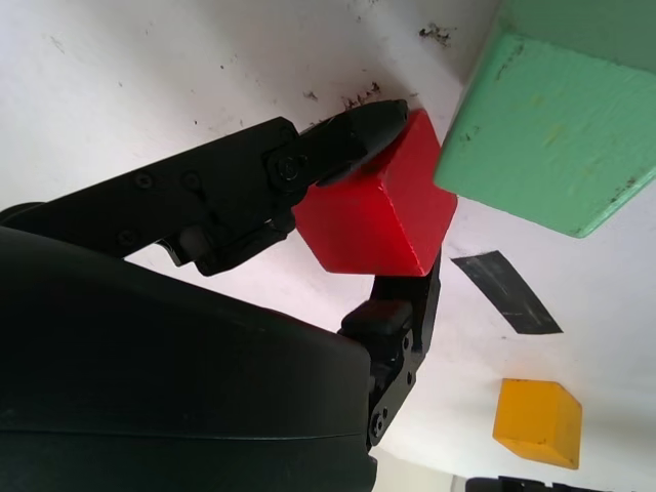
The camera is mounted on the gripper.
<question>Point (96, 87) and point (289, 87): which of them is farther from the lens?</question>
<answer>point (96, 87)</answer>
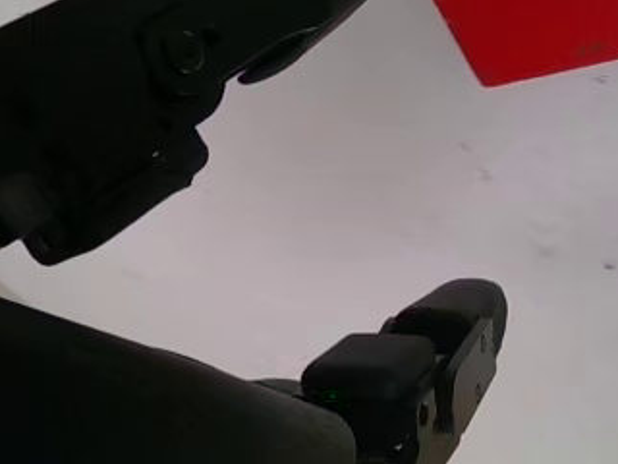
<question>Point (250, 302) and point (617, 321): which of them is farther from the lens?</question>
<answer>point (250, 302)</answer>
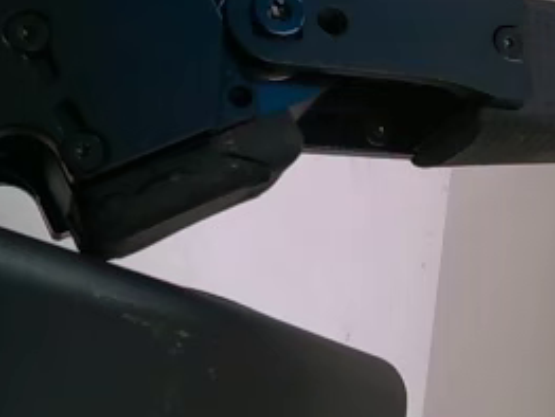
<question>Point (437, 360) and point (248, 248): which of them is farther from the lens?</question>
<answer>point (437, 360)</answer>
